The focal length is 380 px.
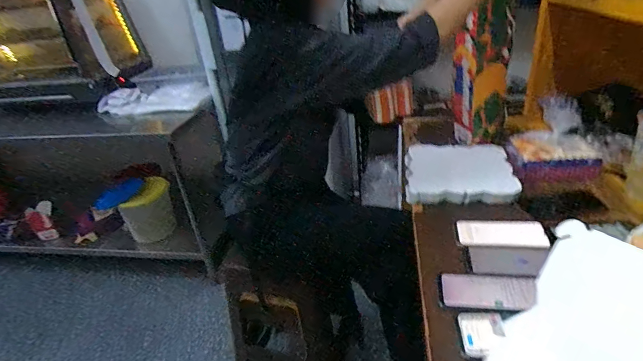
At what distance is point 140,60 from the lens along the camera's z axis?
72.94 inches

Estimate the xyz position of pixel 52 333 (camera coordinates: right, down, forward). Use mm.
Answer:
(-1120, 638, 1589)

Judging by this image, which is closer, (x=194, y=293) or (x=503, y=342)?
(x=503, y=342)

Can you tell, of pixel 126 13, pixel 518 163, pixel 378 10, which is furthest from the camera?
pixel 126 13

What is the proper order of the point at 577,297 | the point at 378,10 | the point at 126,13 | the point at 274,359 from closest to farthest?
the point at 577,297 → the point at 274,359 → the point at 378,10 → the point at 126,13

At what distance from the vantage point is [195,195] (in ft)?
5.552

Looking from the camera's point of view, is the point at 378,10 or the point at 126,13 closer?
the point at 378,10

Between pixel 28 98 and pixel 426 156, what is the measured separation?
168.6 cm

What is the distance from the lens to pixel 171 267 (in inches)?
68.17

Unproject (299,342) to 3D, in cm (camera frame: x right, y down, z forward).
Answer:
(-7.3, 55.3, 130.2)

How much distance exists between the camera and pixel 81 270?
1643mm

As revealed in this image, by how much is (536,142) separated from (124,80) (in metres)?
1.752

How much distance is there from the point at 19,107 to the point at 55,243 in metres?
0.666

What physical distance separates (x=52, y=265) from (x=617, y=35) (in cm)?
215.7

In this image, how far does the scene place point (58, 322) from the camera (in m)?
1.557

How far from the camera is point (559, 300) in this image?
0.325 metres

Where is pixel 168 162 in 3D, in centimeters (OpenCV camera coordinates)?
(-74.2, -8.6, 184.9)

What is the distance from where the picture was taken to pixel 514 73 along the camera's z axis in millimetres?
1703

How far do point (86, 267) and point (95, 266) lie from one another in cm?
4.4

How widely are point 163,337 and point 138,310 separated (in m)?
0.188

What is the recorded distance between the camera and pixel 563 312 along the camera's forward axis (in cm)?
31.8

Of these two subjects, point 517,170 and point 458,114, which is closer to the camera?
point 517,170

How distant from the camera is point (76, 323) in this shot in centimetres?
161.7
